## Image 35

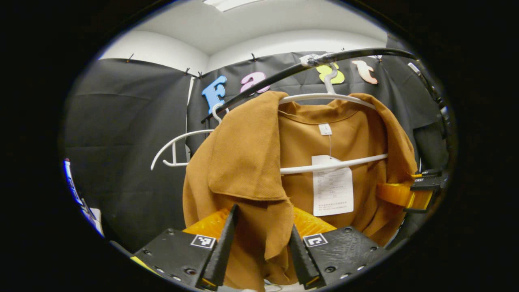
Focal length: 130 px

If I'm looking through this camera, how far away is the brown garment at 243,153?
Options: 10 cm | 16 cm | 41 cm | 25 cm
10 cm
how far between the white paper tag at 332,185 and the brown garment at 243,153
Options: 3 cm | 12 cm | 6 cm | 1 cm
12 cm
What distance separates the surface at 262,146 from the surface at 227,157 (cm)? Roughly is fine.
3 cm
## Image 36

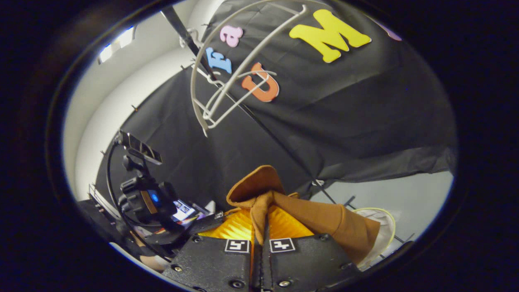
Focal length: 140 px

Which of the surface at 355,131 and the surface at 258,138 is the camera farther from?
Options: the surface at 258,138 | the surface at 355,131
the surface at 258,138
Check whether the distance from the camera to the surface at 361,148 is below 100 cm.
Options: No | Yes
Yes
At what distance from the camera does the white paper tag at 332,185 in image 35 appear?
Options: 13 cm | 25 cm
13 cm
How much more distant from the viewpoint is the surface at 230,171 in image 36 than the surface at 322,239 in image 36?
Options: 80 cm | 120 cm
120 cm
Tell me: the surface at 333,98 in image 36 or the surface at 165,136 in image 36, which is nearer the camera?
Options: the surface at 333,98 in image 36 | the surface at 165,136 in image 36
the surface at 333,98 in image 36
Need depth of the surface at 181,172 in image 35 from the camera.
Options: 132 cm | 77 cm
77 cm
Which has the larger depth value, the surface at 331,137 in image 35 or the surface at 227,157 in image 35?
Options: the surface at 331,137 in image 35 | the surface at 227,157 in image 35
the surface at 331,137 in image 35
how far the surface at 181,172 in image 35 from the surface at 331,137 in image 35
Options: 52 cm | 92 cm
92 cm
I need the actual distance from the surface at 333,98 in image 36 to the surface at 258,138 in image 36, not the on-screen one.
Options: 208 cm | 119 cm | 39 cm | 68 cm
68 cm
